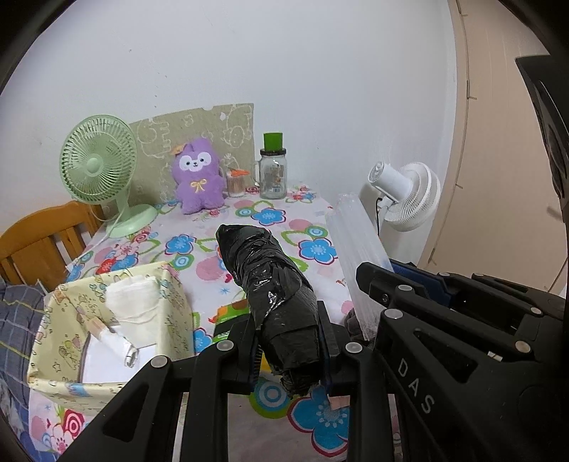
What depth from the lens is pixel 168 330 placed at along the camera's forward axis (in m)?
0.16

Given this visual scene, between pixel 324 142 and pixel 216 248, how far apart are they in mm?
554

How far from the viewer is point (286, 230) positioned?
0.47m

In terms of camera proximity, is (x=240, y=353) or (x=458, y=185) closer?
(x=240, y=353)

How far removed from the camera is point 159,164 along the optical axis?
568 mm

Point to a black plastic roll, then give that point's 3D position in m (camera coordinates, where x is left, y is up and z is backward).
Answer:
(265,281), at (0.009, -0.015, -0.096)

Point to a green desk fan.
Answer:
(97, 167)

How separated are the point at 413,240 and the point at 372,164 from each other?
654mm

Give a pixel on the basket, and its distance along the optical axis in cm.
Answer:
(171,313), 18.4 cm

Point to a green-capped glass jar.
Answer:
(273, 171)

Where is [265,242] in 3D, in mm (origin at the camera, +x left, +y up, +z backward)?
(12, 3, -118)

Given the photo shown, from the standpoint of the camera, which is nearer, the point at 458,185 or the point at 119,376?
the point at 119,376

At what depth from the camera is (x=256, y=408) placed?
184mm

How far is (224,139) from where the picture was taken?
0.60 metres

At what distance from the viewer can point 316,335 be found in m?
0.08

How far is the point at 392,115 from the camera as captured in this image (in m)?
0.71

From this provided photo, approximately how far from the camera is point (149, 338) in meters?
0.21

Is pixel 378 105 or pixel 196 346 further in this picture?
pixel 378 105

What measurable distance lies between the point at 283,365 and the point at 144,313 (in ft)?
0.70

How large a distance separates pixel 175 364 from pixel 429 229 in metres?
1.48

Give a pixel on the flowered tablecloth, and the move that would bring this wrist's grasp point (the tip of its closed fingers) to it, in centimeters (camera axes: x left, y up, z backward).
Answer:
(313, 220), offset (-6.3, 10.0, -38.0)

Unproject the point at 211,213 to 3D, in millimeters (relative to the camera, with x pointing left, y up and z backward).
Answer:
(198, 91, -549)

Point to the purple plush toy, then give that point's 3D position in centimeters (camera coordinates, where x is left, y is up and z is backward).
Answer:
(197,177), at (23.6, 19.0, -52.7)
